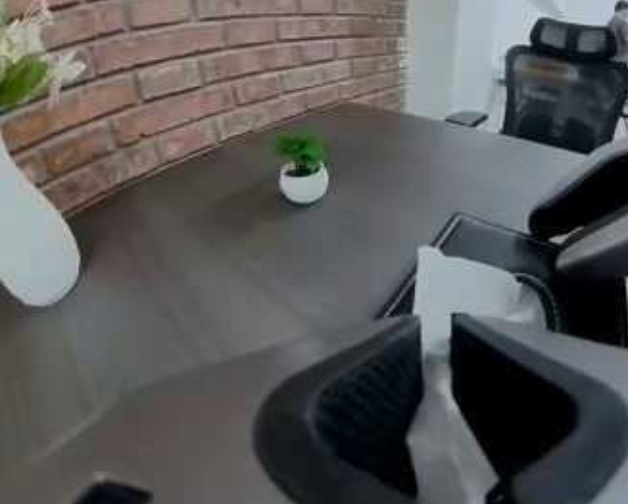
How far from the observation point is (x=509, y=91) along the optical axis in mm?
850

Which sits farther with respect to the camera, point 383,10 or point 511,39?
point 511,39

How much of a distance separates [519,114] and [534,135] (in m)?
0.11

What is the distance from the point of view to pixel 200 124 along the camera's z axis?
56.1 cm

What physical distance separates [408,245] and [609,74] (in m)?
1.14

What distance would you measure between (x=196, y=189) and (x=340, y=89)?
0.51 meters

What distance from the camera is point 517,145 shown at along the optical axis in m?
0.45

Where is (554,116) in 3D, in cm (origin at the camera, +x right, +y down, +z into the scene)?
(90.5, -50.7, 76.8)

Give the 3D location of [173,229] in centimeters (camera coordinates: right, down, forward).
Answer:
(-18.5, -2.3, 40.1)

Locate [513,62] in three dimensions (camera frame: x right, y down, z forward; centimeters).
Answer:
(74.7, -74.6, 78.8)

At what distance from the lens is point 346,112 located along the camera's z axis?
0.69 meters

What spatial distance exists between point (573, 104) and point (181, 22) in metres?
1.26

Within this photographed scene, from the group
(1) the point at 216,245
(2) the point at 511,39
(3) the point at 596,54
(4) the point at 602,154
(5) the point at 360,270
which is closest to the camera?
(4) the point at 602,154

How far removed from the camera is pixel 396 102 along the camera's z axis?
3.097ft

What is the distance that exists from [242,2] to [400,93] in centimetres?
67.0

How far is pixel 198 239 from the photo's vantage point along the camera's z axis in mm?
379

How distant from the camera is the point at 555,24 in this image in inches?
23.95

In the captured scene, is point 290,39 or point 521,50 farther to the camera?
point 521,50

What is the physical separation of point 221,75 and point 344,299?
20.17 inches

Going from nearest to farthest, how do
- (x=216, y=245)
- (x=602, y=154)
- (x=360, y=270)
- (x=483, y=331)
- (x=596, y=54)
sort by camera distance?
(x=483, y=331)
(x=602, y=154)
(x=360, y=270)
(x=216, y=245)
(x=596, y=54)

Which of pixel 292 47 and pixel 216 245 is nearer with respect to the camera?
pixel 216 245

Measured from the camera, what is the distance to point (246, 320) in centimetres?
28.0

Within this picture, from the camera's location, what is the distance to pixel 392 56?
81.7 cm
